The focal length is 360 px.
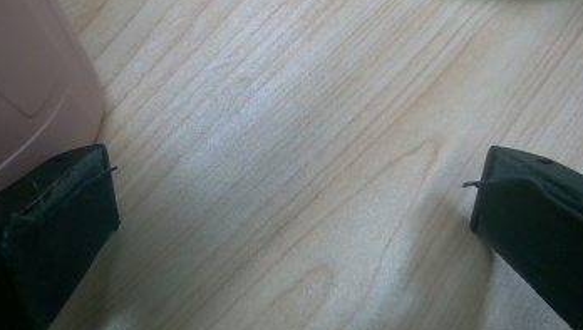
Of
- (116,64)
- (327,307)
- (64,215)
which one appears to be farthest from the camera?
(116,64)

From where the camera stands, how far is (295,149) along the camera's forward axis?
10.4cm

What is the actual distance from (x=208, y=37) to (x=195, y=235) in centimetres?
6.5

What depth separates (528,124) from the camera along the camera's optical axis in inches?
4.42

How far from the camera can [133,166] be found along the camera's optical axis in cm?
9.8

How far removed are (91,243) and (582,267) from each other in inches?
3.51

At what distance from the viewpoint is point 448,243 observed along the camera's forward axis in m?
0.097

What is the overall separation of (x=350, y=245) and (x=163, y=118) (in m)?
0.064

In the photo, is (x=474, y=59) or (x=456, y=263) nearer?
(x=456, y=263)

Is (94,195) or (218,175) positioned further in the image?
(218,175)

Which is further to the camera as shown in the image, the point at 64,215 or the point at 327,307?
the point at 327,307

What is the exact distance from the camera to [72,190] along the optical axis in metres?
0.066

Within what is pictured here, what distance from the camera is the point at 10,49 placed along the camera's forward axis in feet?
0.199

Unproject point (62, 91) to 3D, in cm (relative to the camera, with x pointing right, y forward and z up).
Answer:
(-5.2, 7.8, 1.7)

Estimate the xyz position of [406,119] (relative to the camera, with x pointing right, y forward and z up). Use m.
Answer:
(0.034, 0.110, 0.013)

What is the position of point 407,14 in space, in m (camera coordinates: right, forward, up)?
(0.039, 0.126, 0.051)

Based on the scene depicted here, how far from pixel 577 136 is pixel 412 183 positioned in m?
0.053

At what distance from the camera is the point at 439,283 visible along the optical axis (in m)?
0.093

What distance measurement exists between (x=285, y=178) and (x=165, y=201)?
0.108 feet

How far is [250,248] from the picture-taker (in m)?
0.092

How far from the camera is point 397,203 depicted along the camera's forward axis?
0.100 meters

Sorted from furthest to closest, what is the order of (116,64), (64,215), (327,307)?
(116,64)
(327,307)
(64,215)

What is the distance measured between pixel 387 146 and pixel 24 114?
8.9cm
